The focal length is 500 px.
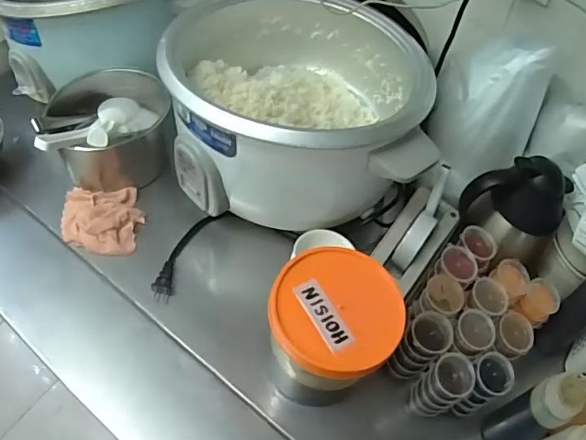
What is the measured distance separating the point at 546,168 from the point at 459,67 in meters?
0.21

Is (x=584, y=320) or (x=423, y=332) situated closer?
(x=423, y=332)

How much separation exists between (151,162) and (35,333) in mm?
320

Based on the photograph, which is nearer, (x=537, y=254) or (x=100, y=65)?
(x=537, y=254)

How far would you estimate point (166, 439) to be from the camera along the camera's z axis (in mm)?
545

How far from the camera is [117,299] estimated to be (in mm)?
651

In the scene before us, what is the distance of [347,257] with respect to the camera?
1.782 ft

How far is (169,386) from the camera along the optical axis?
58.1 centimetres

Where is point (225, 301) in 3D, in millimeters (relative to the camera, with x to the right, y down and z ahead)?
(-101, 123, 736)

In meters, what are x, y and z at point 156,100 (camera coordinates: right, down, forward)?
(-0.204, -0.193, 0.754)

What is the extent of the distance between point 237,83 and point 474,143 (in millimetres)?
337

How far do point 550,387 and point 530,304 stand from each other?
0.15 m

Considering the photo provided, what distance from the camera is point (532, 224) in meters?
0.62

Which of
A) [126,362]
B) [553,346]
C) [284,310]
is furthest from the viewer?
[553,346]

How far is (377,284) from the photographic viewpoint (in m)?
0.53

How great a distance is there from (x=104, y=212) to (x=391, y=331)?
17.73 inches

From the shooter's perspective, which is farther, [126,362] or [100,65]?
[100,65]

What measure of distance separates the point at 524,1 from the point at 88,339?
0.80 m

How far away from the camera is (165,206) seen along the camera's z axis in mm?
761

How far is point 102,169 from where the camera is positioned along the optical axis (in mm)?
735

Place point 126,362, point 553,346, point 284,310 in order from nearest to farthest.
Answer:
point 284,310 < point 126,362 < point 553,346

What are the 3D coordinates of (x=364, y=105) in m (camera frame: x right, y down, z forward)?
(0.120, -0.188, 0.795)

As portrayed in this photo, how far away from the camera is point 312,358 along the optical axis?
478 mm
